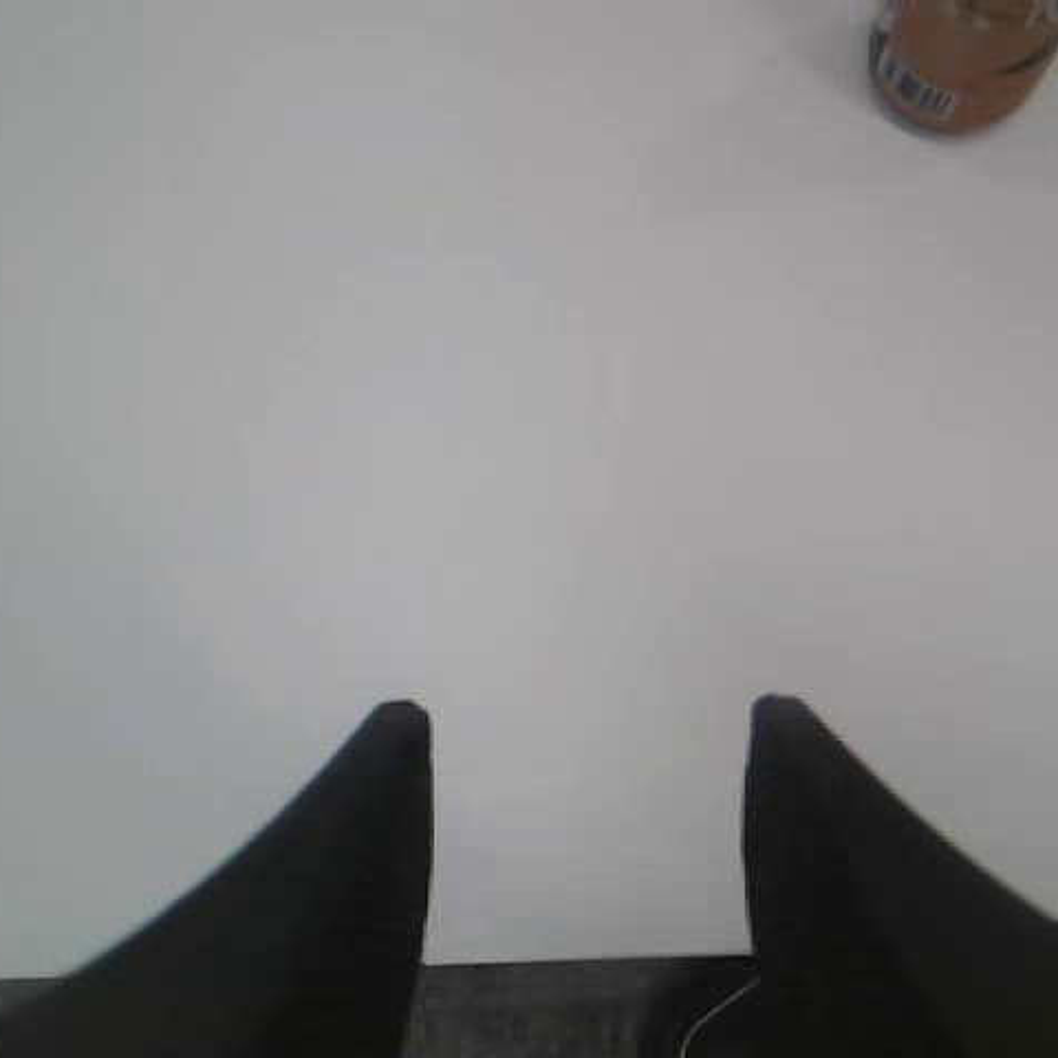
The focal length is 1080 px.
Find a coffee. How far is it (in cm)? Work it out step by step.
Position in the image: (957, 62)
Endpoints: (869, 68), (1048, 68)
Size in pixels = 1048 - 869 = 179 px
Physical size ≈ 5.7 cm
Depth = focal length * physical size / size in pixels = 1080 * 5.7 / 179 = 34.4 cm
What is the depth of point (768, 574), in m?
0.323
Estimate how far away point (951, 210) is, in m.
0.358
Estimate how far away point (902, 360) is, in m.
0.343
